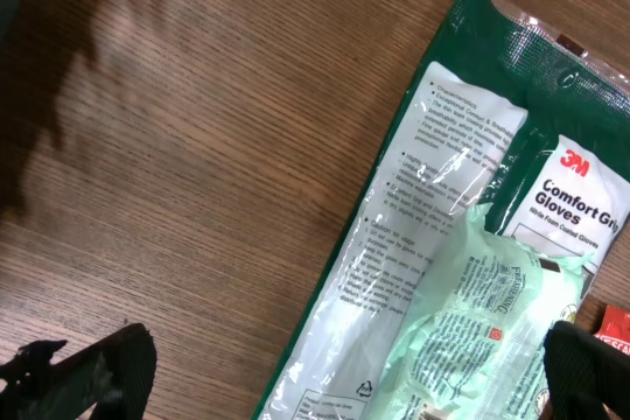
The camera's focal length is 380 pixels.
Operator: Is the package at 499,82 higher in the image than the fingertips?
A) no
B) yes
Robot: B)
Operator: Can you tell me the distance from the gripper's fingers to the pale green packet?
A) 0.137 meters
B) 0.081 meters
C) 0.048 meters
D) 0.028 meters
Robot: B)
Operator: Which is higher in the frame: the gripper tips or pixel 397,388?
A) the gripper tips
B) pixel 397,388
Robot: A)
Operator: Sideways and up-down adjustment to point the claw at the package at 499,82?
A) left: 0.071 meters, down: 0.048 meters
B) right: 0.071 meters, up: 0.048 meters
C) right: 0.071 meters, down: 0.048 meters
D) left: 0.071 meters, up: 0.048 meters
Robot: B)
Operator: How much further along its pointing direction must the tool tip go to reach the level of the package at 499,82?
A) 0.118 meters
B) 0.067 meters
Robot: A)
